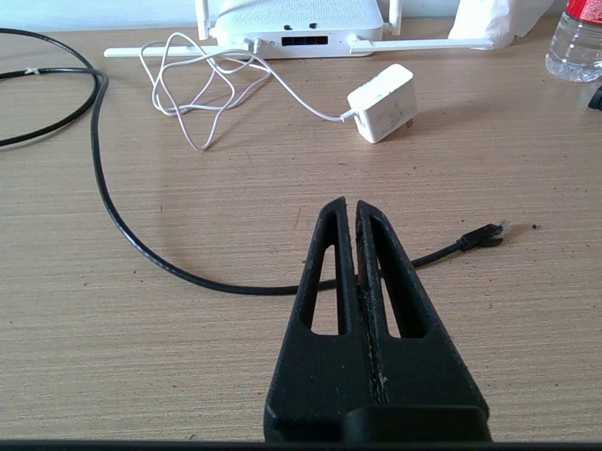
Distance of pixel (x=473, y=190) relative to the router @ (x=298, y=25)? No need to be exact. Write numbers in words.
Thirty centimetres.

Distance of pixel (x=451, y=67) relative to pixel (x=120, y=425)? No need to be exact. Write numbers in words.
Forty-seven centimetres.

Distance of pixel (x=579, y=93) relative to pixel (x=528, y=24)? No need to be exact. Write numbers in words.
Thirteen centimetres.

